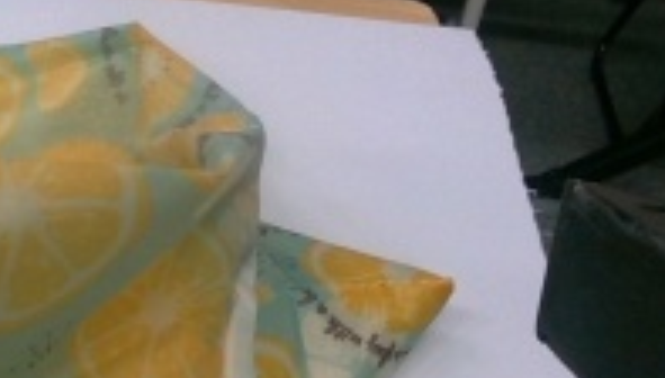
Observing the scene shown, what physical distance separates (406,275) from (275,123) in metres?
0.121

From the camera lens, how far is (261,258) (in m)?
0.212

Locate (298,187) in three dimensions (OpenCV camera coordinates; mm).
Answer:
(-14, -1, 295)

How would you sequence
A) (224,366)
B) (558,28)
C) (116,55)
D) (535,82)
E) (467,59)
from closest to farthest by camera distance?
(224,366)
(116,55)
(467,59)
(535,82)
(558,28)

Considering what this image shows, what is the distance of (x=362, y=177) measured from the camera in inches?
12.08

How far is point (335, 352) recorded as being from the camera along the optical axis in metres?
0.201

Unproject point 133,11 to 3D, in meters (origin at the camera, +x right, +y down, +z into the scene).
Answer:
(-0.110, -0.099, 0.393)

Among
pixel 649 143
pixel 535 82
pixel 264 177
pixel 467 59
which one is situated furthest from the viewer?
pixel 535 82

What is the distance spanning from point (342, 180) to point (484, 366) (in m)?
0.095

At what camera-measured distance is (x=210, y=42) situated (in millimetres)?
375

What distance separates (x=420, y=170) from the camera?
0.316m

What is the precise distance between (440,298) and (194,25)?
0.225 meters

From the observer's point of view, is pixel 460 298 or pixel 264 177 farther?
pixel 264 177

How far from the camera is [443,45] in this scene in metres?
0.404

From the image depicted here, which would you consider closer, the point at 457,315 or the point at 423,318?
the point at 423,318

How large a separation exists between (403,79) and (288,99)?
2.44 inches

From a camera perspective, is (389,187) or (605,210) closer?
(605,210)

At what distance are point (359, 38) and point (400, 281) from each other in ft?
0.661

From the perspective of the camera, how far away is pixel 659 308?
86 mm

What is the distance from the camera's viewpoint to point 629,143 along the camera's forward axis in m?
1.353

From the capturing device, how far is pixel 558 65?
188.0 cm

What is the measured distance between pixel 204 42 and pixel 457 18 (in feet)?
5.468

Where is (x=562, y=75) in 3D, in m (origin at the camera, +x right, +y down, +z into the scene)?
(0.519, -0.263, 1.840)
